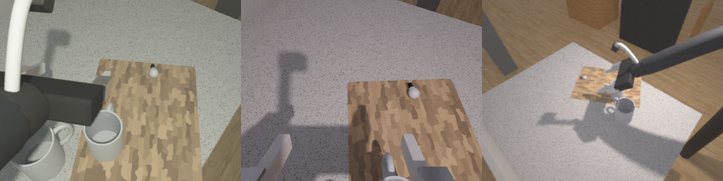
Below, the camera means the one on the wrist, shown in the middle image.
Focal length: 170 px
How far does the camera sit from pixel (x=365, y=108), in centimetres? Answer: 36.2cm
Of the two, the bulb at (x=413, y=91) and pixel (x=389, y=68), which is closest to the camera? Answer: the bulb at (x=413, y=91)
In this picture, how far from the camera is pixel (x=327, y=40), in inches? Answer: 18.6in
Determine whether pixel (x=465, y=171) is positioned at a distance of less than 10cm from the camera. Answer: no
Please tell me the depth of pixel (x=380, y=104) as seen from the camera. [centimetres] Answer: 36.8cm
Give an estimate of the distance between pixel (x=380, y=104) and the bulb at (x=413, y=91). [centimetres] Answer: 7.8cm
